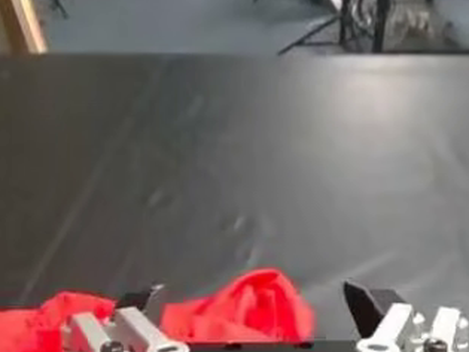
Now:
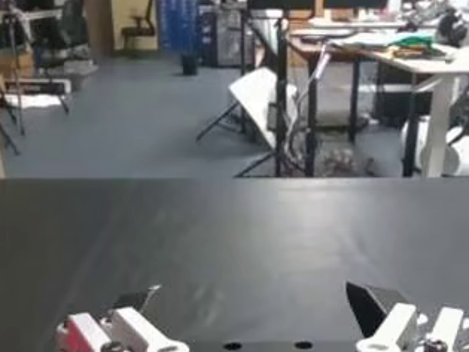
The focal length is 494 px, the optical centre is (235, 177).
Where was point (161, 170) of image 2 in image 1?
[215, 35]
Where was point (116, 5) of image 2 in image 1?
out of view
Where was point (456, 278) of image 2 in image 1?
out of view
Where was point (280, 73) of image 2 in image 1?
out of view
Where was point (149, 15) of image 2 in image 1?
out of view
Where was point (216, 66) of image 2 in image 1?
out of view
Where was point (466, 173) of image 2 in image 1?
out of view
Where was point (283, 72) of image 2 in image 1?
out of view
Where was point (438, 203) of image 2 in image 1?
out of view
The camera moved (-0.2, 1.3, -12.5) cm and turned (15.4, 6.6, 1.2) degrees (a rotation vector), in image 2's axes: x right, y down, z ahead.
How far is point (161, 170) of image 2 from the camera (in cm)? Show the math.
In image 1: (215, 35)
Lens distortion: small
With the camera's turn undone = (215, 35) rotated by (-15.4, -6.6, -1.2) degrees = (158, 172)
Disparity in x = 158 - 161 = -3 px, too small to triangulate
Depth ≈ 286.3 cm
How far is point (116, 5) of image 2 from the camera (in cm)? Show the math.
In image 1: out of view, so can't triangulate
Depth ≈ 686.4 cm
